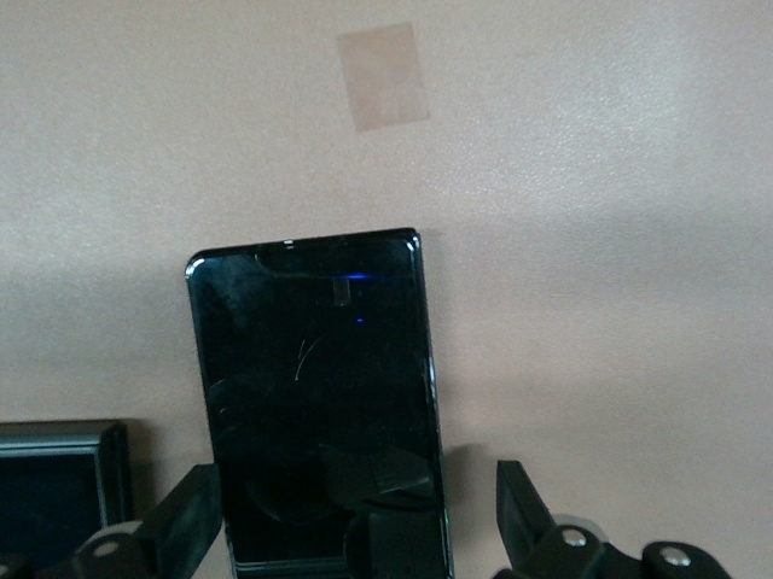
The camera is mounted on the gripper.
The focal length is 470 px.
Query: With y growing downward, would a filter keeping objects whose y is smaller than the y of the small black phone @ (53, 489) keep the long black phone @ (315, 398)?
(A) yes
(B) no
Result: (A)
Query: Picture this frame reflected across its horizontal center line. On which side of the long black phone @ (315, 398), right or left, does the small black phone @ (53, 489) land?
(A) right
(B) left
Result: (B)
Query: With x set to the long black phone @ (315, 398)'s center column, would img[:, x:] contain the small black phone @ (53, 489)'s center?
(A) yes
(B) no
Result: (B)
